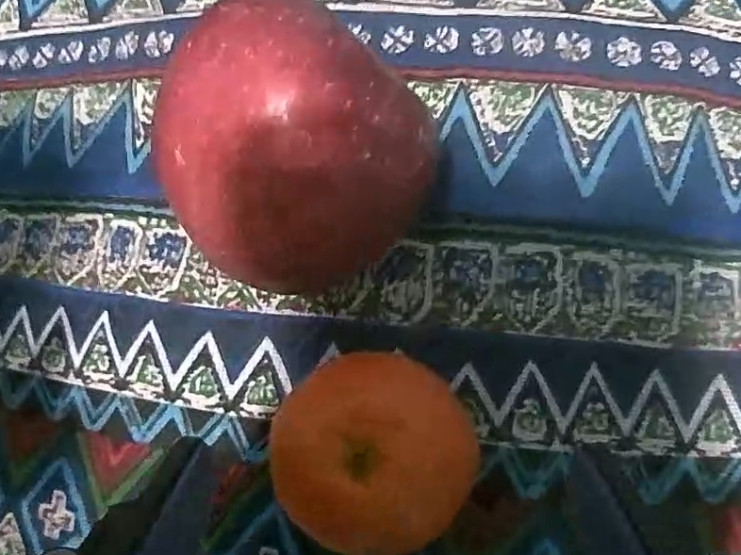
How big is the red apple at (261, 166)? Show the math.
True span ~ 5.5 cm
Edges: (190, 238), (374, 54)
Span in the image = sqrt((374 - 190)**2 + (238 - 54)**2) = 260 px
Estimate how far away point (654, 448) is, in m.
0.138
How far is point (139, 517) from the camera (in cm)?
8.4
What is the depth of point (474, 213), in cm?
16.0
